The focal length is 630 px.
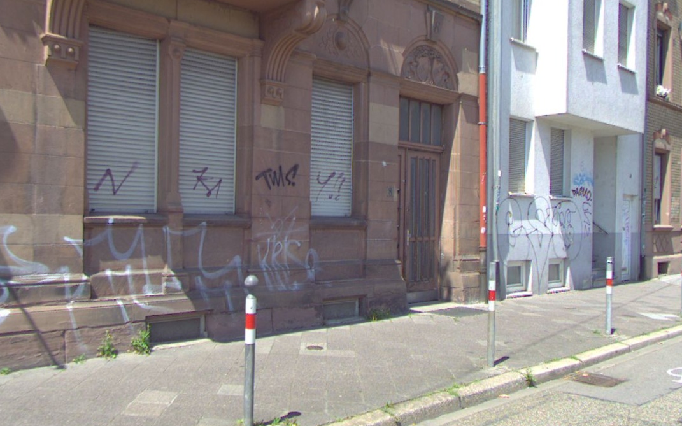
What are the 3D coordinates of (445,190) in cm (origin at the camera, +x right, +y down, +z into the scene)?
(176, -38, 1112)

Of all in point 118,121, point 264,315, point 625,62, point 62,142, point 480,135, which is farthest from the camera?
point 625,62

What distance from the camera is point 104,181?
656 cm

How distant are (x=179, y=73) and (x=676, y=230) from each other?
16.2 metres

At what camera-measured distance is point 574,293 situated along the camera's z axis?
42.9ft

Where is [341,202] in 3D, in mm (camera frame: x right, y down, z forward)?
(-16, -139, 9276)

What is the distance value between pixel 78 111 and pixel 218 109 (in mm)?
1949

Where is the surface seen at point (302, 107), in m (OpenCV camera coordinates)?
(-0.53, -1.33, 8.32)

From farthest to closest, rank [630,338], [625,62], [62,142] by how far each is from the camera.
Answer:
1. [625,62]
2. [630,338]
3. [62,142]

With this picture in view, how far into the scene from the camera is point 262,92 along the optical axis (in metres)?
7.79

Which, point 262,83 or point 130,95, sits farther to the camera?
point 262,83

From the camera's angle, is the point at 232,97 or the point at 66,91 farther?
the point at 232,97

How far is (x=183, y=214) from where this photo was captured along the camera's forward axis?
697 cm

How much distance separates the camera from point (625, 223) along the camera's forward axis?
16061 millimetres

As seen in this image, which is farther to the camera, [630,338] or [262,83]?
[630,338]

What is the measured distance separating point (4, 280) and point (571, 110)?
10597 millimetres

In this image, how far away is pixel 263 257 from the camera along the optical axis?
7.82 m

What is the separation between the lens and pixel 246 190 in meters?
7.73

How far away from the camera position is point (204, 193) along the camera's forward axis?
295 inches

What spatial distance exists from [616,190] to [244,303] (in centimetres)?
1152

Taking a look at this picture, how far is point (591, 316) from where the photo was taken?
33.3 ft

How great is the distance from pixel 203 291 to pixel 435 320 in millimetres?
3448

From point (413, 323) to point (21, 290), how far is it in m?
5.13
